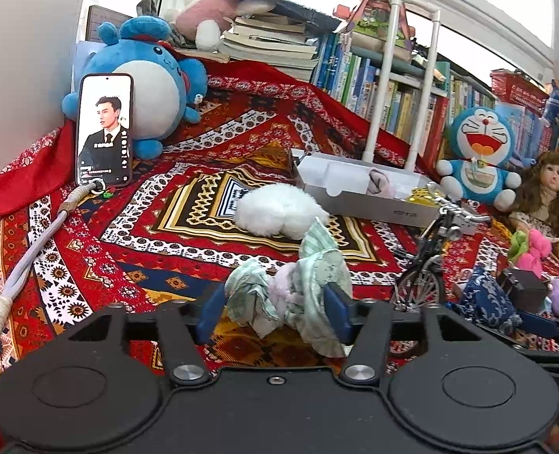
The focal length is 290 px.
0.4 meters — is the surface at <453, 161> closer than that to the camera? (Y/N) N
How far from the camera would you say the surface at <437, 93> is, in m? Leave out the unit. 0.592
Along the viewing direction, how far away is the surface at <185, 48>, in m? Leave out the unit. 0.466
Compute the depth of the surface at <295, 372> in camera coordinates. Use m. Leave out the unit. 0.062
What's the camera's distance to the surface at <477, 59>, in m? Leave out the unit. 0.718
Calculate the distance from the surface at <185, 48> to the surface at <453, 161>. Use m. Leave out the unit. 0.649
Which of the surface at <226, 267> and the surface at <381, 17> is at the front, depth-wise? surface at <226, 267>
